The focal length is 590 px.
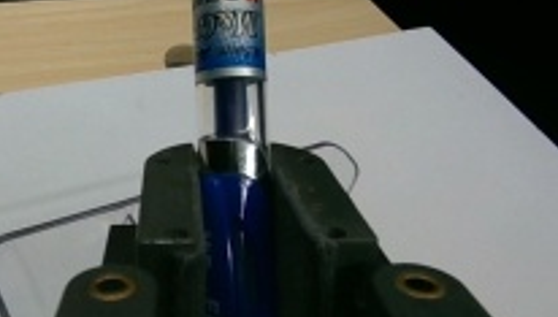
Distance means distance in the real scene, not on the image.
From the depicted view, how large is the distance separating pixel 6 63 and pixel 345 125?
0.722ft

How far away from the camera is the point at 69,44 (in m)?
0.364

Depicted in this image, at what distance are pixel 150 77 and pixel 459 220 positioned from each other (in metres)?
0.211

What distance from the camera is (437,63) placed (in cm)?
51.6

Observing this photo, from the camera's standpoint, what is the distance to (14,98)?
0.945 feet

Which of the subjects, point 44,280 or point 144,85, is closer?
point 44,280

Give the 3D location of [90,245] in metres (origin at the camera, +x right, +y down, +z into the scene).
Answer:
(-0.085, 0.039, 0.255)

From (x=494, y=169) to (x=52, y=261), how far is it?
323 millimetres

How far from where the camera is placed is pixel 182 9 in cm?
44.7

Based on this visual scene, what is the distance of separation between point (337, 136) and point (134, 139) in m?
0.140

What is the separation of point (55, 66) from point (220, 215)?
0.950 ft

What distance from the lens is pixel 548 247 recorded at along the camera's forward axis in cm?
41.1

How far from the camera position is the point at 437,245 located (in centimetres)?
36.4

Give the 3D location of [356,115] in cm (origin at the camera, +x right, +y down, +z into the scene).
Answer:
(5.1, -3.0, 41.5)

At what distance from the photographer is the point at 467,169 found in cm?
43.1

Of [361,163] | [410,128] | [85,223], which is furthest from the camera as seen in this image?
[410,128]

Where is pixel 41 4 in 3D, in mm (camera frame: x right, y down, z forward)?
(-161, -106, 378)

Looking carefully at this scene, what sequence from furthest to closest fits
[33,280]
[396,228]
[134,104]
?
1. [396,228]
2. [134,104]
3. [33,280]

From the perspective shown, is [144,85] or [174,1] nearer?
[144,85]

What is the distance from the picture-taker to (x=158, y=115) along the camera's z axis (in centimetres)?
32.9

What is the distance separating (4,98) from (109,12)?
143mm

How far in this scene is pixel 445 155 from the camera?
43.0 centimetres

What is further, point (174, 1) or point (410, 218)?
point (174, 1)
